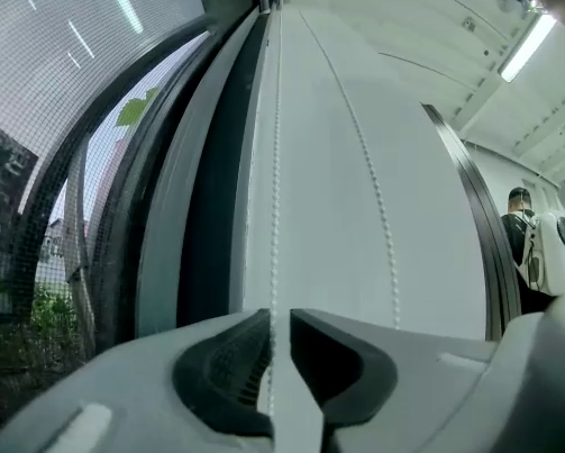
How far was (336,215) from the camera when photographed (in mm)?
147

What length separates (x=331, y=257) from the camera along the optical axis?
0.454ft

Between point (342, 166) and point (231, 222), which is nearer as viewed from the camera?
point (231, 222)

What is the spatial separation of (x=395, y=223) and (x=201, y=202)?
0.546 feet

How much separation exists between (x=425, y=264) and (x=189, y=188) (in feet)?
0.69

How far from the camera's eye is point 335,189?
15.2 centimetres

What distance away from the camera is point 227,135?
0.13 meters

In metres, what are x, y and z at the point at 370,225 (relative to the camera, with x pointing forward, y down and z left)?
(0.144, -0.001, -0.079)

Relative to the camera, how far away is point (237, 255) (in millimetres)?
110

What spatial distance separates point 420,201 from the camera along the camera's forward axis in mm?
148

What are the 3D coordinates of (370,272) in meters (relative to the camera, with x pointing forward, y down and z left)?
(0.136, 0.040, -0.076)

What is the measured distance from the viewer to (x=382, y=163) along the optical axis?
158mm

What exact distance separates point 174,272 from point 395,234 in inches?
7.18

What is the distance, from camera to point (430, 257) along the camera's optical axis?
136mm

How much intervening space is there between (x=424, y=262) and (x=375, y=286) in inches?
2.27

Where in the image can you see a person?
(517, 225)

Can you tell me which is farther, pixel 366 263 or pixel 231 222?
pixel 366 263

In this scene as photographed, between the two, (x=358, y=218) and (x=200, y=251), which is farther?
(x=358, y=218)
